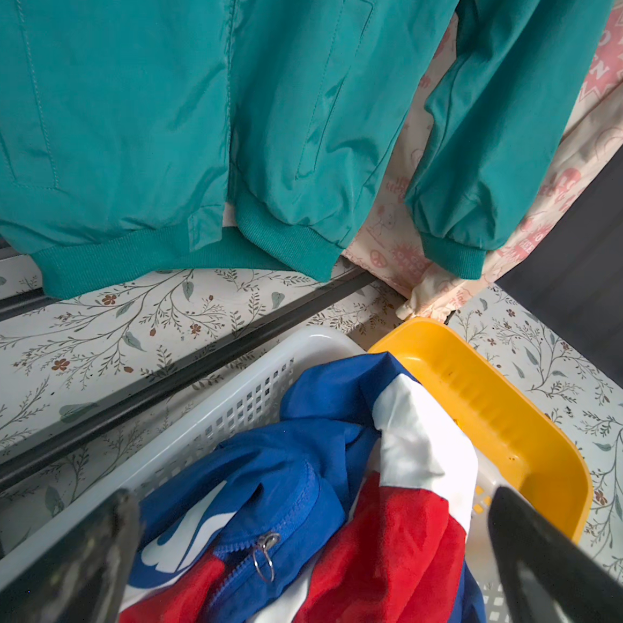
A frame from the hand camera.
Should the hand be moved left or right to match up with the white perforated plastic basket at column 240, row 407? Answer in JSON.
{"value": "left"}
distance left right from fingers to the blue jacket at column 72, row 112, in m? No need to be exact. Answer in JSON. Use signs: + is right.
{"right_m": -0.13}
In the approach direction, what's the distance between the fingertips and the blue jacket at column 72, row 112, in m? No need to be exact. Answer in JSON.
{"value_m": 0.16}
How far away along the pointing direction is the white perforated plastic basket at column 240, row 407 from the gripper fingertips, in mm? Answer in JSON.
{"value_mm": 169}
